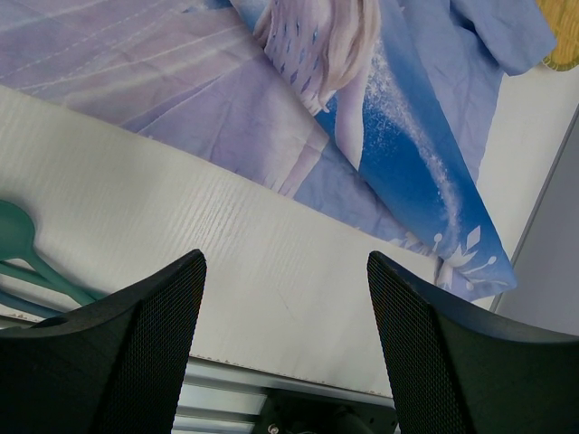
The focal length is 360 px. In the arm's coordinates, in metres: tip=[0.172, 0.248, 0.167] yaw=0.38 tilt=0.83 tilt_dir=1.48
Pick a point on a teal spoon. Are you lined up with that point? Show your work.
Teal spoon: at (16, 225)
Spot straight below the gripper: (202, 210)
Gap right in the image: about -0.121 m
Gap up in the image: about 0.000 m
Image right, in the arm's axes = (cos(yaw), sin(yaw)) = (cos(0.38), sin(0.38)) = (0.929, 0.371)
Image up, in the arm's axes = (-sin(yaw), cos(yaw)) = (-0.371, 0.929)
Move = gap right * image right + gap up * image up = -0.121 * (0.929, 0.371) + 0.000 * (-0.371, 0.929) = (-0.112, -0.045) m
New position = tip + move = (0.172, 0.248) + (-0.112, -0.045) = (0.060, 0.203) m
Length of the move = sqrt((-0.112)^2 + (-0.045)^2) = 0.121 m
Lined up (within 0.02 m)? 0.121 >= 0.02, so no
